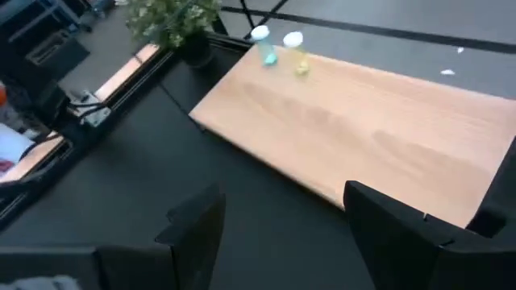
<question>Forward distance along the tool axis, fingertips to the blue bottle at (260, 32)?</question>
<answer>357 mm</answer>
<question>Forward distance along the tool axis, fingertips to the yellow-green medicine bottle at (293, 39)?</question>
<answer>307 mm</answer>
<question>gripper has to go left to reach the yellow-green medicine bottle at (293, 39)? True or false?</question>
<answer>false</answer>
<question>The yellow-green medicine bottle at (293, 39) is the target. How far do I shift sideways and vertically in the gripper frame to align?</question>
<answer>right 37 mm, then up 68 mm</answer>
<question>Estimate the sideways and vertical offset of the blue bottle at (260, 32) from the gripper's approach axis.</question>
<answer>left 9 mm, then up 80 mm</answer>
